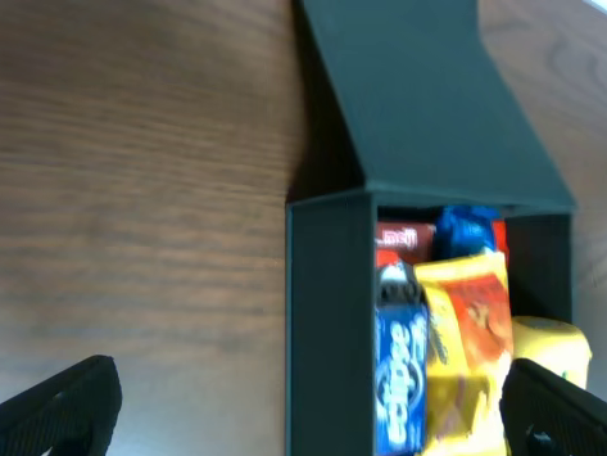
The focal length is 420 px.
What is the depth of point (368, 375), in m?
0.202
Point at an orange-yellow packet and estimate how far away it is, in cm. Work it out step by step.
Pixel: (462, 281)
Opposite edges: (429, 358), (510, 357)
Size in the image = √((510 - 429)² + (358 - 357)²) = 81 px
True size ≈ 4.3 cm
Distance from the camera = focal length · true size / size in the image = 420 · 4.3 / 81 = 22.3 cm
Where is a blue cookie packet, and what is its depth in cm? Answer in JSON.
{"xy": [399, 319], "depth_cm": 21.2}
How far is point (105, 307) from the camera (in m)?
0.209
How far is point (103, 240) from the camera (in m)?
0.210
